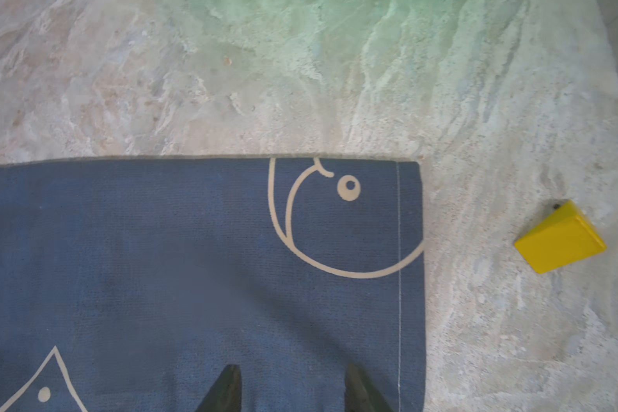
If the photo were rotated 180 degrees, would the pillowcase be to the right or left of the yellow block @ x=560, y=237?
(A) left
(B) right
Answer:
(B)
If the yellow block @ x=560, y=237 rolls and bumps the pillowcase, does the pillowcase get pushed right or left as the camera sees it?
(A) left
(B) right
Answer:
(A)
